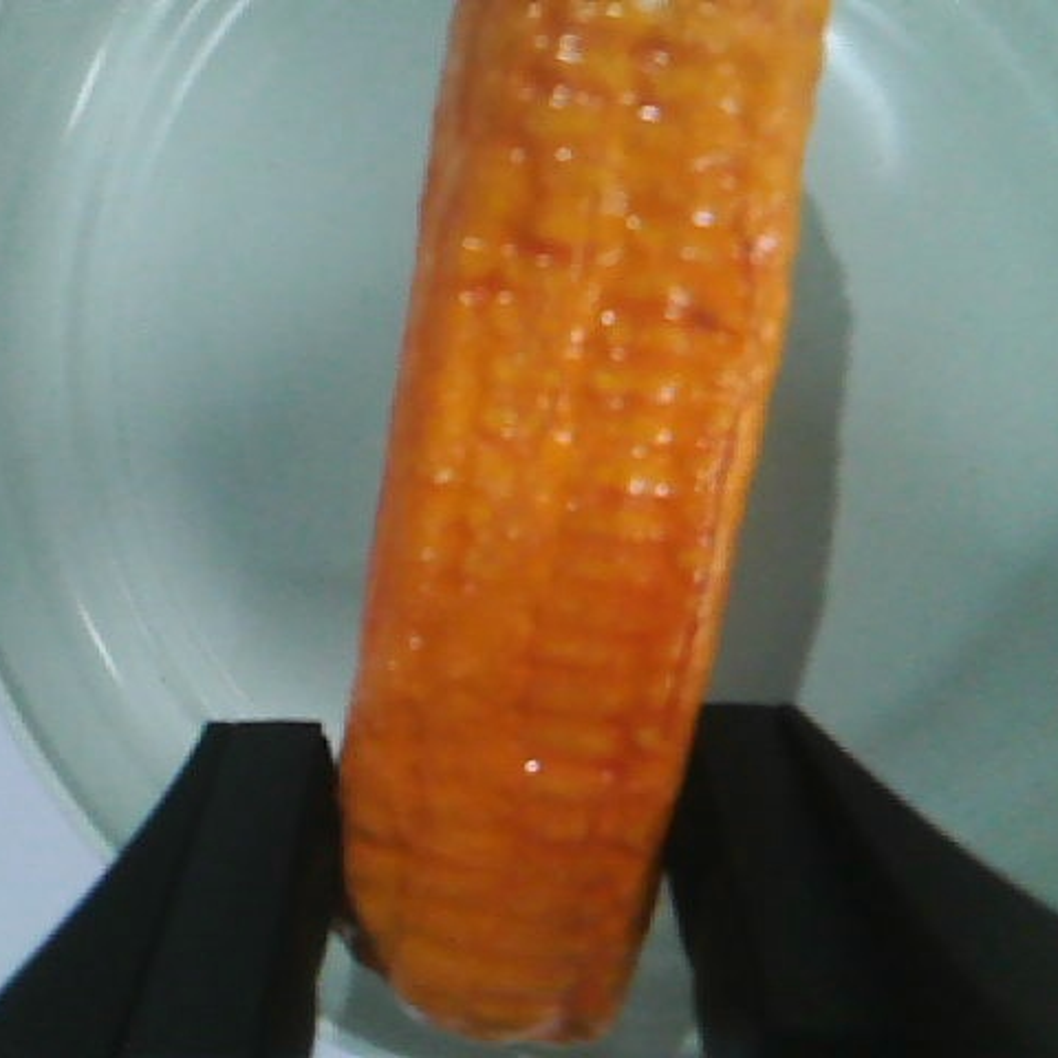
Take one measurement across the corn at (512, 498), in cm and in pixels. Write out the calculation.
Actual size ≈ 3.4 cm
Endpoints: (387, 480), (738, 531)
Apparent size = √((738 - 387)² + (531 - 480)²) = 355 px
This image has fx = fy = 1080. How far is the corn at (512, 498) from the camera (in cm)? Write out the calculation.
Depth = focal length · actual size / apparent size = 1080 · 3.4 / 355 = 10.3 cm
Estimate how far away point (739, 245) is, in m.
0.098
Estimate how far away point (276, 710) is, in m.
0.177
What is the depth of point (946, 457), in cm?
14.5
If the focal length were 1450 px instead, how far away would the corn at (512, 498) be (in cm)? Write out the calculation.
Depth = focal length · actual size / apparent size = 1450 · 3.4 / 355 = 13.9 cm
